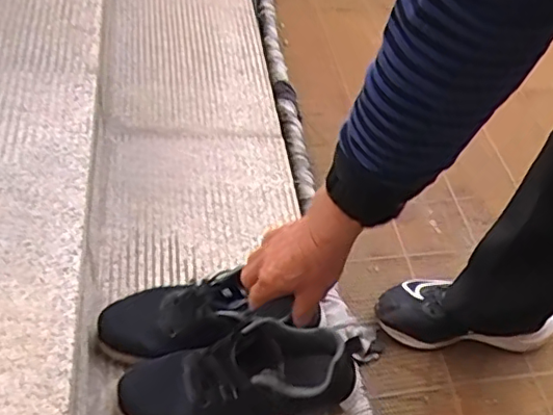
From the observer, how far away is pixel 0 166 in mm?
789

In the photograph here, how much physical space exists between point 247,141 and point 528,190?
0.49m

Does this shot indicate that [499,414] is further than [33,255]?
Yes

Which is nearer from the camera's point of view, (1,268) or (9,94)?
(1,268)

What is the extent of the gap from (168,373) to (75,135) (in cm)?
34.9

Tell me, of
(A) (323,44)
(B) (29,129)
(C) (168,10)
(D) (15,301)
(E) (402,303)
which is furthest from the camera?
(A) (323,44)

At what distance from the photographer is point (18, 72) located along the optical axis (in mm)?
915

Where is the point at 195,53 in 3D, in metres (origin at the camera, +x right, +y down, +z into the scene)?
(-0.155, -0.298, 1.224)

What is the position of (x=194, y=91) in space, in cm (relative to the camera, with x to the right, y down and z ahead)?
(-14.4, -20.7, 112.1)

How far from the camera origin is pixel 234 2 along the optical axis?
1349 millimetres

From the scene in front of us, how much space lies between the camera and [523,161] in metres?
1.13

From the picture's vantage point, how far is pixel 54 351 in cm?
61.8

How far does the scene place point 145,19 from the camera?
49.76 inches

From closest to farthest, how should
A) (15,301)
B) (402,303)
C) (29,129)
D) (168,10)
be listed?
1. (15,301)
2. (29,129)
3. (402,303)
4. (168,10)

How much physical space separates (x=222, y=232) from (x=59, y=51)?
1.226 feet

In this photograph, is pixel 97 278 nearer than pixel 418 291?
Yes

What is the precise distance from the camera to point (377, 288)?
3.382 ft

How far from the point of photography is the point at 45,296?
26.08 inches

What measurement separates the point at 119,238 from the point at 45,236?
0.16 metres

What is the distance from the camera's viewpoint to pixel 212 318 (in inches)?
26.94

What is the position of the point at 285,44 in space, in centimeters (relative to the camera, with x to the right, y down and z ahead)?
(2.2, -37.9, 145.8)

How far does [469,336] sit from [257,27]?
77.5cm

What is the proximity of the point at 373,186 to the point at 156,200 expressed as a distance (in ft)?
1.51
